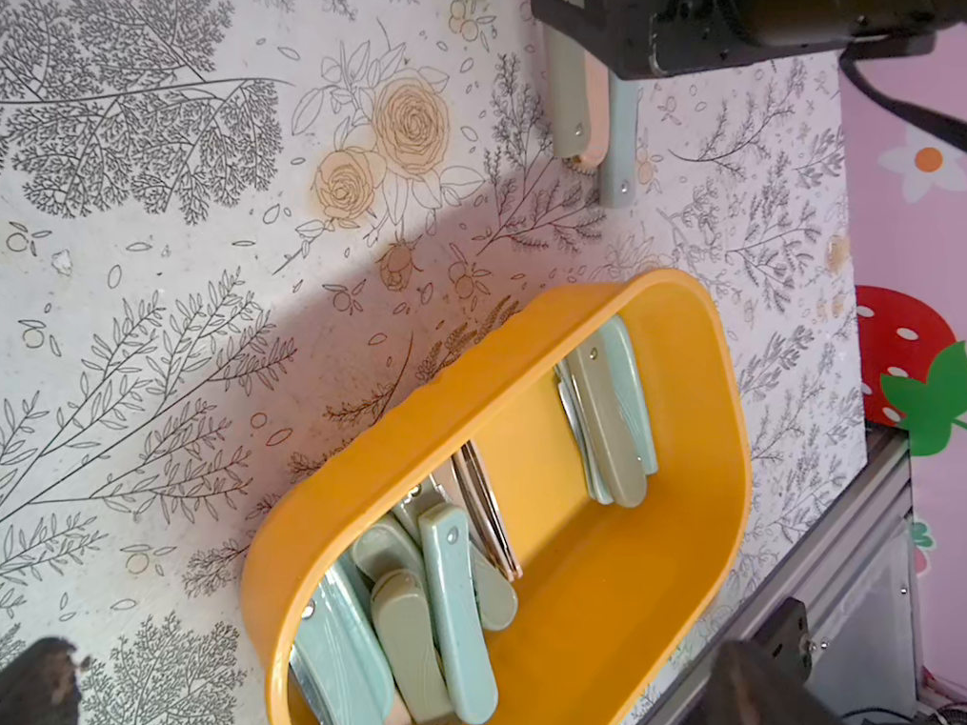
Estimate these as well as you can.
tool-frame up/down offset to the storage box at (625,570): 18.0 cm down.
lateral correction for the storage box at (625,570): Right.
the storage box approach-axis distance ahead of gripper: 17.5 cm.
